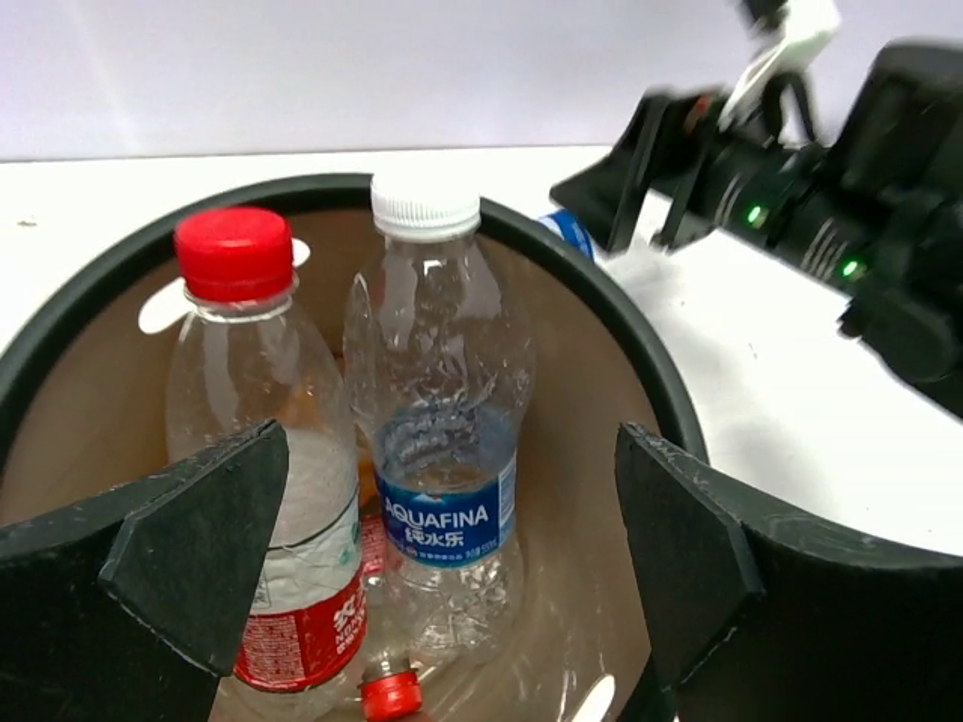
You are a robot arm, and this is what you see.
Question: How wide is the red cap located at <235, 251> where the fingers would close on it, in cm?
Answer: 3.1

